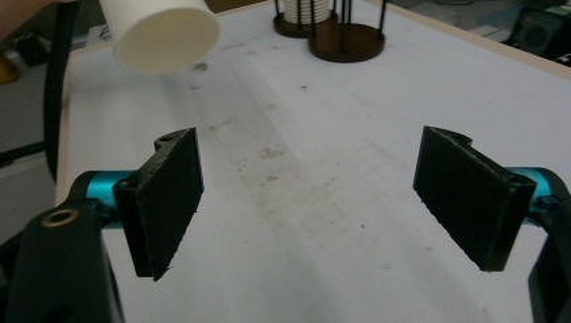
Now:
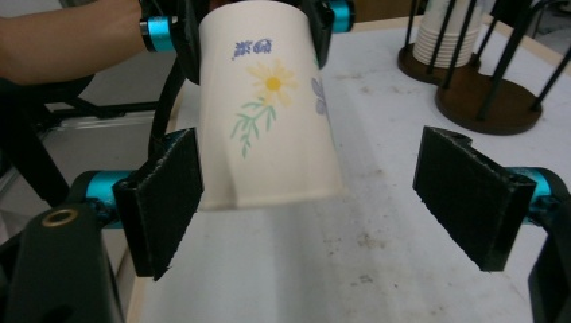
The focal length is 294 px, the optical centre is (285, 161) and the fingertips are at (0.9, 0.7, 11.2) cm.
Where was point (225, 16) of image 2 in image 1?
out of view
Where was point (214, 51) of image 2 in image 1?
out of view
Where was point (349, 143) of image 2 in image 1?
[243, 92]
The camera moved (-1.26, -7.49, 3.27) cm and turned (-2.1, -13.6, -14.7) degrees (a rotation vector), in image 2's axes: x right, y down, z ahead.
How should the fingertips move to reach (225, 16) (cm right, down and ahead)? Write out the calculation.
In image 1: out of view, so can't triangulate
Depth by eye ≈ 14.0 cm
Right of the camera = (x - centre x) × depth / focal length = (225 - 285) × 14.0 / 294 = -2.9 cm
Down from the camera = (y - centre y) × depth / focal length = (16 - 161) × 14.0 / 294 = -6.9 cm
Offset = (right, down, depth) - fingertips = (-2.9, -6.9, 14.0) - (0.9, 0.7, 11.2) = (-3.8, -7.6, 2.8) cm
Would closing now pinch that exact spot? no
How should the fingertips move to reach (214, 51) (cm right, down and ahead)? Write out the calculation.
In image 1: out of view, so can't triangulate
Depth by eye ≈ 13.9 cm
Right of the camera = (x - centre x) × depth / focal length = (214 - 285) × 13.9 / 294 = -3.4 cm
Down from the camera = (y - centre y) × depth / focal length = (51 - 161) × 13.9 / 294 = -5.2 cm
Offset = (right, down, depth) - fingertips = (-3.4, -5.2, 13.9) - (0.9, 0.7, 11.2) = (-4.3, -5.9, 2.7) cm
Would closing now pinch that exact spot? no
